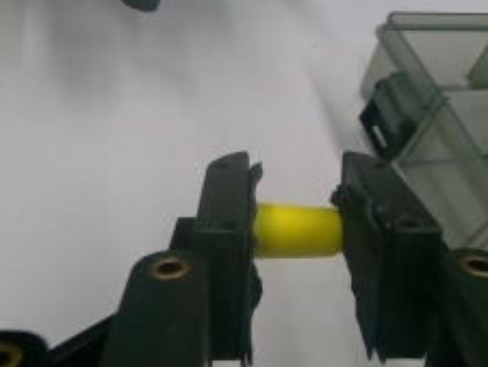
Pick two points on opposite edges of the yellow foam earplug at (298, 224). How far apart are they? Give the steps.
Real span ≈ 1.1 cm
Edge pixels: (298, 207), (298, 257)
Span in the image = 257 - 207 = 50 px
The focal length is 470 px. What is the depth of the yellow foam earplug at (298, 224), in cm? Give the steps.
Distance from the camera = focal length · real span / span in the image = 470 · 1.1 / 50 = 10.3 cm
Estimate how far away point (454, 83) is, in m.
0.24
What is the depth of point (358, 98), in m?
0.23
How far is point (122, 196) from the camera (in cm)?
17.2
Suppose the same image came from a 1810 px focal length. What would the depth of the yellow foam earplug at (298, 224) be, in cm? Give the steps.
Distance from the camera = focal length · real span / span in the image = 1810 · 1.1 / 50 = 39.8 cm
